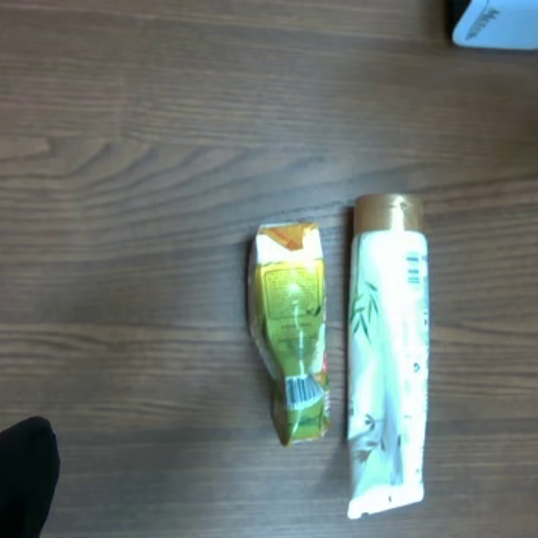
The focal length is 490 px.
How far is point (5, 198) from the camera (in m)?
0.318
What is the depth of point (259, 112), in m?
0.349
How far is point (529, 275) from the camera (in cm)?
37.8
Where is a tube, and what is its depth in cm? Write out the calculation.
Position in the image: (389, 250)
Endpoints: (388, 195), (388, 508)
Span in pixels = 508 - 195 = 313 px
Actual span ≈ 19.7 cm
Distance from the camera = focal length · actual span / span in pixels = 490 · 19.7 / 313 = 30.8 cm
